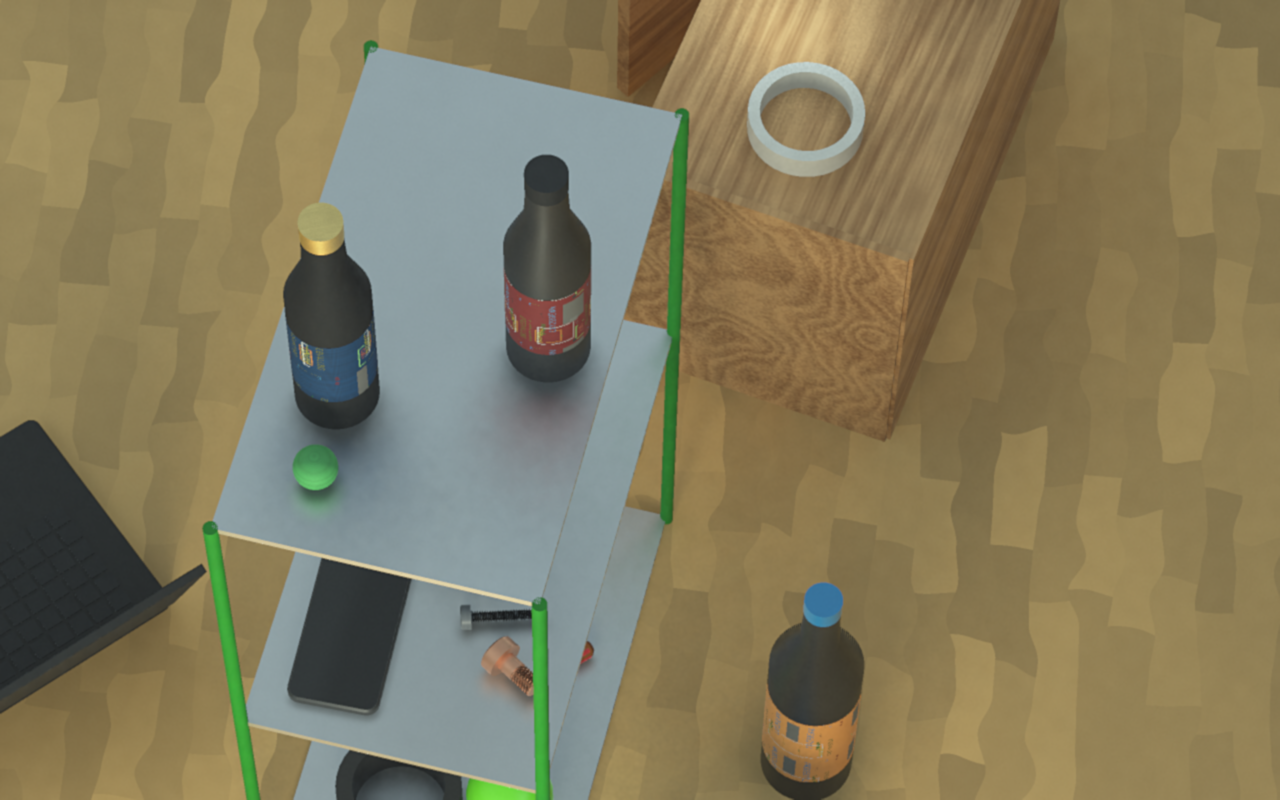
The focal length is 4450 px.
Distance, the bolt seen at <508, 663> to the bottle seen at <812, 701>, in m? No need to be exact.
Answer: approx 0.3 m
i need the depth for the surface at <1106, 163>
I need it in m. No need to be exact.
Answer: The surface at <1106, 163> sits about 4.0 m away.
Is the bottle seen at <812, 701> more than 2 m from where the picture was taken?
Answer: Yes.
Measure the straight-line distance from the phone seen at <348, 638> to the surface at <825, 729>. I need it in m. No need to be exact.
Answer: Looks like 0.4 m.
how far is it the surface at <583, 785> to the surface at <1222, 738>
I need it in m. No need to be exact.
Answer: Close to 0.5 m.
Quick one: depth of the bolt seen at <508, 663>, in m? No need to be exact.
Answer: The depth is 3.3 m.
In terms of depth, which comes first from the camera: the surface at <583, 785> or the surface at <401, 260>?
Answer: Looks like the surface at <401, 260>.
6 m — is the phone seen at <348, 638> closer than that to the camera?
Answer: Yes.
